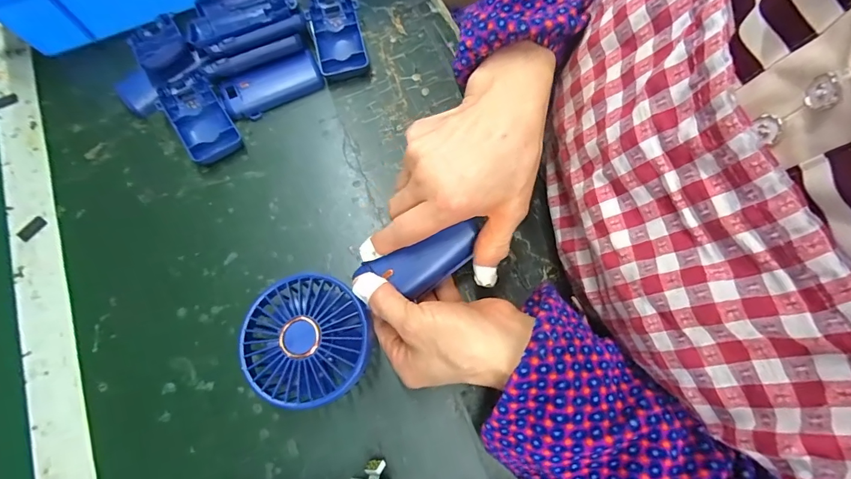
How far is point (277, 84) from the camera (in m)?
0.372
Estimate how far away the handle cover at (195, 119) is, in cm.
38.0
